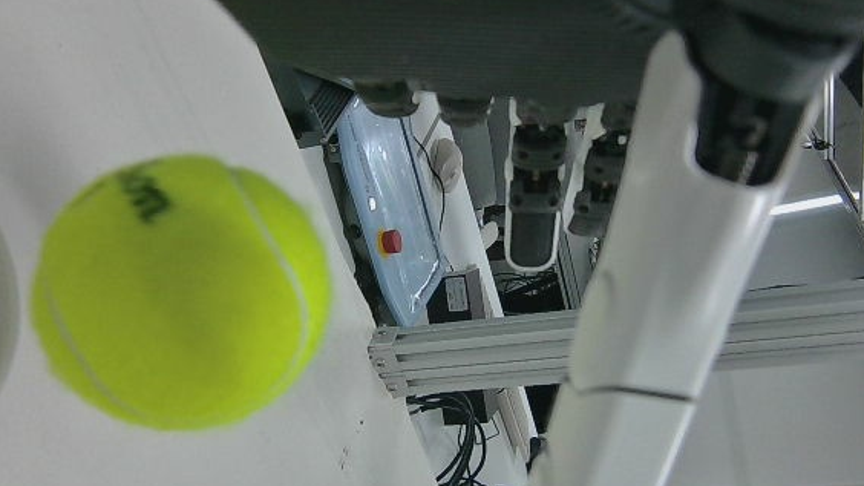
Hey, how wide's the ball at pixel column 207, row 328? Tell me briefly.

Around 9.1 cm across.

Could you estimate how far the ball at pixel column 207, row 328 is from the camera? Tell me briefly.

I'd say 21.1 cm.

